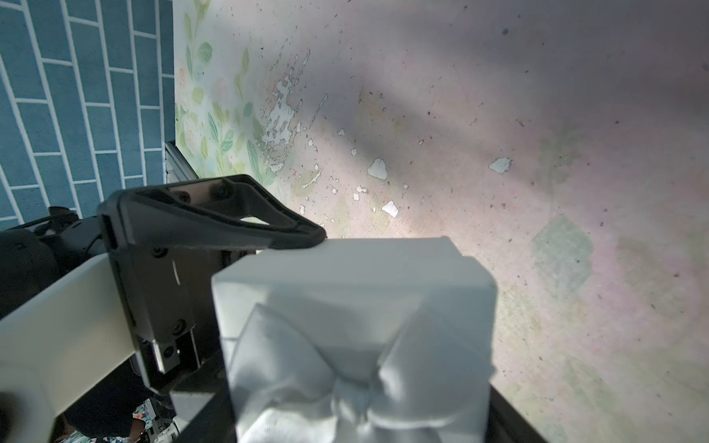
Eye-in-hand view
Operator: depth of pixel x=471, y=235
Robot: 20.4 cm
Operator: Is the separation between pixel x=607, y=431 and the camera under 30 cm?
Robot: Yes
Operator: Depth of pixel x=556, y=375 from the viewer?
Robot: 18.8 cm
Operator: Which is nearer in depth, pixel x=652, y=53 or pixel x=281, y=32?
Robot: Pixel x=652, y=53
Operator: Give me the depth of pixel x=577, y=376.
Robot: 17.9 cm
